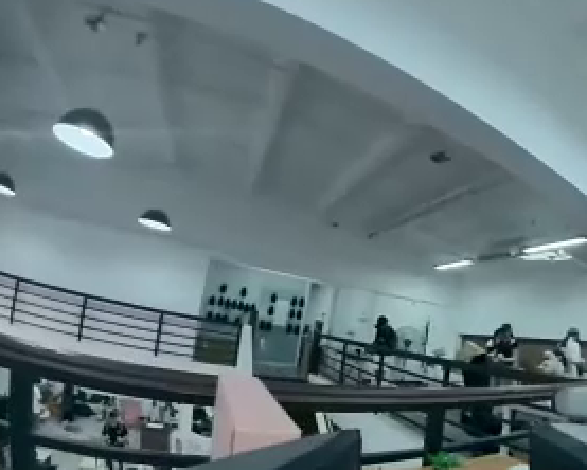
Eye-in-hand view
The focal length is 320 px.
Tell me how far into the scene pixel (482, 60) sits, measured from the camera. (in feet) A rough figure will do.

4

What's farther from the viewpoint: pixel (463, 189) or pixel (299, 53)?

pixel (463, 189)

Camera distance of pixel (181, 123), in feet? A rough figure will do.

16

